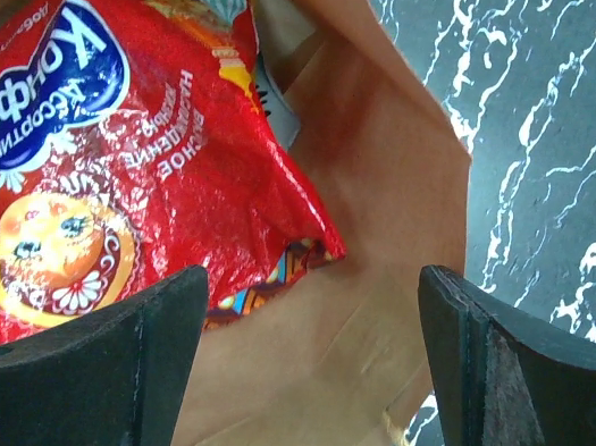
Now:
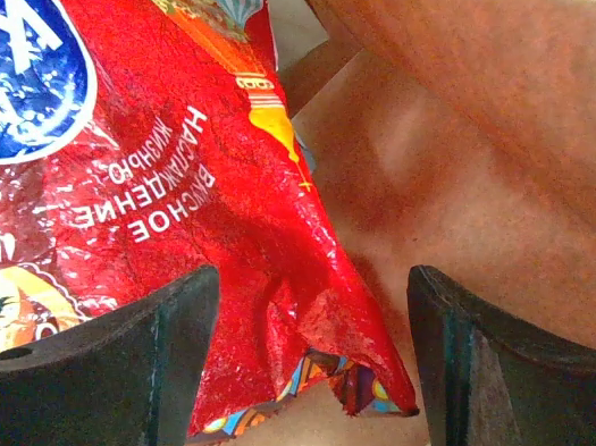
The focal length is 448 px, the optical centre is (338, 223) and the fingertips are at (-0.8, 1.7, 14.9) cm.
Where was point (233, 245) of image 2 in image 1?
[226, 169]
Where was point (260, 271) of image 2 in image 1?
[244, 185]
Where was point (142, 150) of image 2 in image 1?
[161, 111]
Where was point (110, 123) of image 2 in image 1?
[140, 95]
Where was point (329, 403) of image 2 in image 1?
[311, 288]
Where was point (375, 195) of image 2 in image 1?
[335, 131]
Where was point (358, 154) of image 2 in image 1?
[324, 107]
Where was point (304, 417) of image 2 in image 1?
[293, 300]
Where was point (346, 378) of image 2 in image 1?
[310, 253]
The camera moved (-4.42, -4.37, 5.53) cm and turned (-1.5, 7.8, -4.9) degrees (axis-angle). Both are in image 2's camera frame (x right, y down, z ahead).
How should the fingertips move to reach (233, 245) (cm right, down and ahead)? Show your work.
Match in image 1: (226, 169)
Lens distortion: small
With the camera's turn undone = (226, 169) rotated by (1.5, -7.8, 4.9) degrees = (164, 142)
Disparity in y = 142 - 245 = -103 px
Pixels from centre = 142 - 223 = -81 px
Depth = (focal length * move down - pixels from centre * move ahead) / disparity = (448 * (-4.37) - (-81) * 5.53) / (-103) = (-1957.76 - (-447.93)) / (-103) = -1509.83 / (-103) = 14.7 cm
Right of the camera = (x - centre x) * depth / focal length = (233 - 338) * 14.7 / 448 = -3.4 cm
Down from the camera = (y - centre y) * depth / focal length = (245 - 223) * 14.7 / 448 = 0.7 cm
From the fingertips = (right, down, depth) - fingertips = (-3.4, 0.7, 14.7) - (-0.8, 1.7, 14.9) = (-2.6, -1.0, -0.2) cm
If I closed now, would that point be between the fingertips? maybe
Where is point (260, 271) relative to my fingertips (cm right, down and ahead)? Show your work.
Match in image 1: (244, 185)
Lens distortion: small
With the camera's turn undone = (244, 185) rotated by (1.5, -7.8, 4.9) degrees = (182, 161)
Disparity in y = 161 - 271 = -110 px
Pixels from centre = 161 - 223 = -62 px
Depth = (focal length * move down - pixels from centre * move ahead) / disparity = (448 * (-4.37) - (-62) * 5.53) / (-110) = (-1957.76 - (-342.86)) / (-110) = -1614.9 / (-110) = 14.7 cm
Right of the camera = (x - centre x) * depth / focal length = (260 - 338) * 14.7 / 448 = -2.6 cm
Down from the camera = (y - centre y) * depth / focal length = (271 - 223) * 14.7 / 448 = 1.6 cm
From the fingertips = (right, down, depth) - fingertips = (-2.6, 1.6, 14.7) - (-0.8, 1.7, 14.9) = (-1.8, -0.1, -0.2) cm
If I closed now, would that point be between the fingertips? yes
